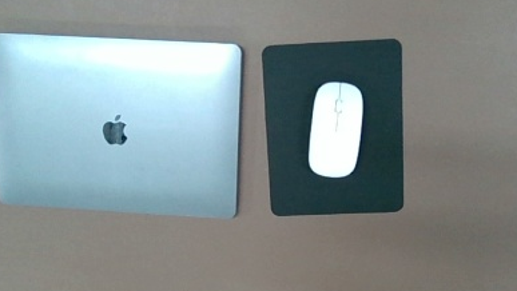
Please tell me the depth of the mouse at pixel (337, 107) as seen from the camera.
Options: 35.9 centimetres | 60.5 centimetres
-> 60.5 centimetres
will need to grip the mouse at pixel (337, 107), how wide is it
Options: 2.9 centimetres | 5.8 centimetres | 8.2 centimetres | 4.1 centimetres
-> 5.8 centimetres
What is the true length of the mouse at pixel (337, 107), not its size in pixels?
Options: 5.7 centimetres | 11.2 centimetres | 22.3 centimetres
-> 11.2 centimetres
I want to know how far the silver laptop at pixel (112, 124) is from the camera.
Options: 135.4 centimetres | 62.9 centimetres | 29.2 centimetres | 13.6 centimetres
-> 62.9 centimetres
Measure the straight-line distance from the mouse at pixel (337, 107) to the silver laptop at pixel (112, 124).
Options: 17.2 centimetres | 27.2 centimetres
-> 27.2 centimetres
